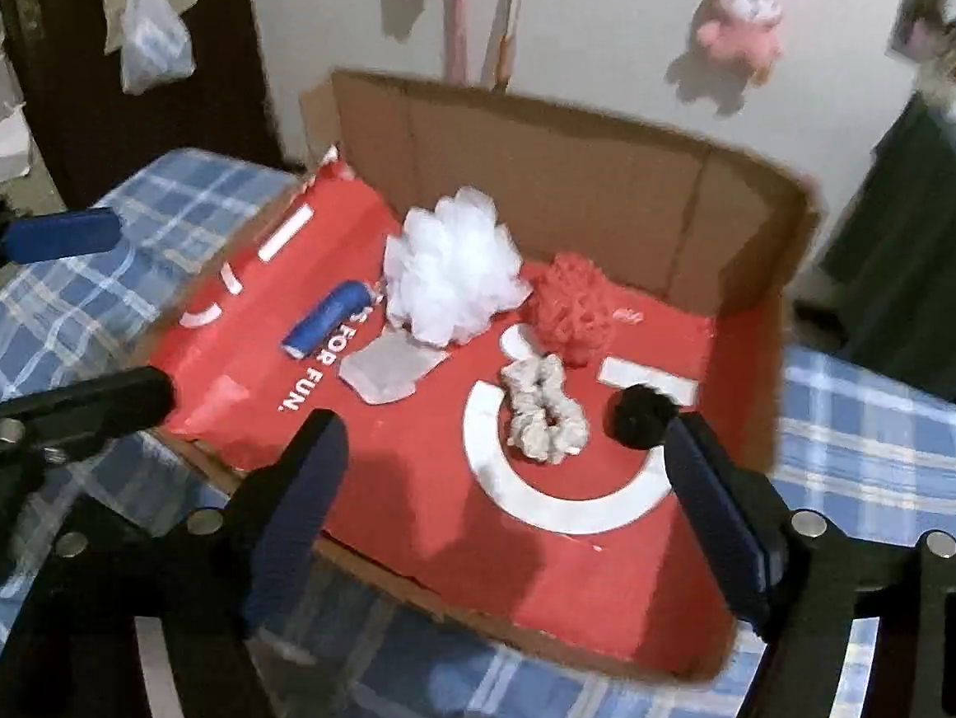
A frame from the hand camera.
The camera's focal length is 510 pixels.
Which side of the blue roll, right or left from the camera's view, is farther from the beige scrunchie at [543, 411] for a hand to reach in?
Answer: Left.
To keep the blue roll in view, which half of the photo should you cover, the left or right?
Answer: Right.
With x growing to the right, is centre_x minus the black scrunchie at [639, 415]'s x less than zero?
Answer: Yes.
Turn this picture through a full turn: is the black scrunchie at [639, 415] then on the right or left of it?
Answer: Right.
